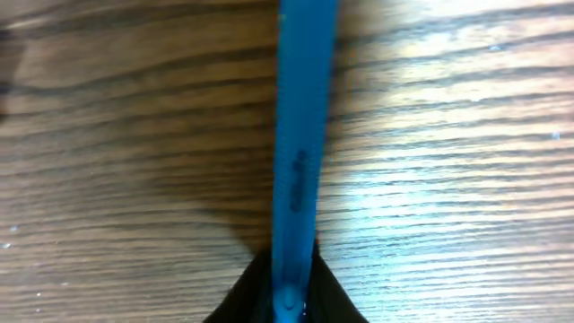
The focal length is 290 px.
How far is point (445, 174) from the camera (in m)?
0.08
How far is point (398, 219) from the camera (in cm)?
8.8
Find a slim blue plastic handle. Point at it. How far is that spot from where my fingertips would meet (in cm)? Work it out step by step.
Where the fingertips would meet: pixel (285, 265), depth ~ 9.5 cm
Slim blue plastic handle: pixel (308, 18), depth ~ 6.1 cm
Forward = object depth - fingertip depth = 6.1 - 9.5 = -3.4 cm
Right of the fingertips ~ 0.5 cm
Down from the fingertips ~ -6.4 cm
Total distance = sqrt(forward**2 + right**2 + down**2) = sqrt((-3.4)**2 + 0.5**2 + (-6.4)**2) = 7.3 cm
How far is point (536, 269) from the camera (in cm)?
9.4
